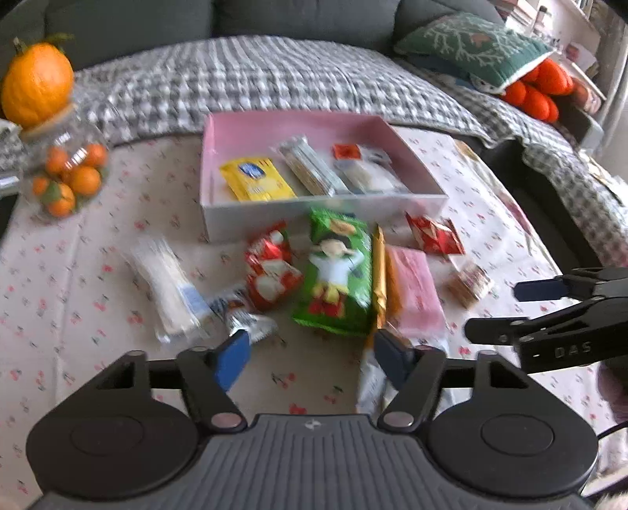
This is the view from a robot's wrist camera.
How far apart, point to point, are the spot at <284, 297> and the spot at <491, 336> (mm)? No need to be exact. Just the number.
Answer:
152
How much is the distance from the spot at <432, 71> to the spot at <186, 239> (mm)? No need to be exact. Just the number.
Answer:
845
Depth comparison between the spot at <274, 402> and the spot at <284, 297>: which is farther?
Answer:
spot at <284, 297>
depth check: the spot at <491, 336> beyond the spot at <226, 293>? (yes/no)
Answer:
no
